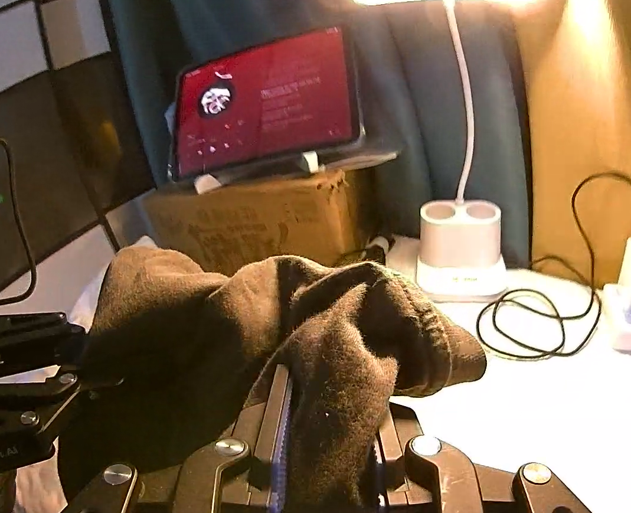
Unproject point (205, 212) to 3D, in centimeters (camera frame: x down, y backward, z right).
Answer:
(-5.3, -41.6, -13.0)

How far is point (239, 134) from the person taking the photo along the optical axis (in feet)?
1.32

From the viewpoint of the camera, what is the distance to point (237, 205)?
394 millimetres

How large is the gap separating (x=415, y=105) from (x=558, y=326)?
0.880ft

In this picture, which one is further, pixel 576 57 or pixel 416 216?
pixel 416 216

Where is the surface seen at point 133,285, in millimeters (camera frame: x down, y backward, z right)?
(11, -143, -78)

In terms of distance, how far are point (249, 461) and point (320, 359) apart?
0.04m

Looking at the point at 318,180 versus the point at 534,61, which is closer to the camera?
the point at 534,61

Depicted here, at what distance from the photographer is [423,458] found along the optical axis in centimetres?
7.0

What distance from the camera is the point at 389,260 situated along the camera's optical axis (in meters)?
0.45

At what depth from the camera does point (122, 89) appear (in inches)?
18.15

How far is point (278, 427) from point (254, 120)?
0.38m

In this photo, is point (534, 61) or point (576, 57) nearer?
point (576, 57)

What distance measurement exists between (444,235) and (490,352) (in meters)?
0.14

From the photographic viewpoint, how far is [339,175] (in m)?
0.36

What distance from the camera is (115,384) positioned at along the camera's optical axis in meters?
0.13

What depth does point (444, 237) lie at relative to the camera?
37.3 centimetres

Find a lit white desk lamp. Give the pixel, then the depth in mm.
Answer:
(458, 241), 371 mm
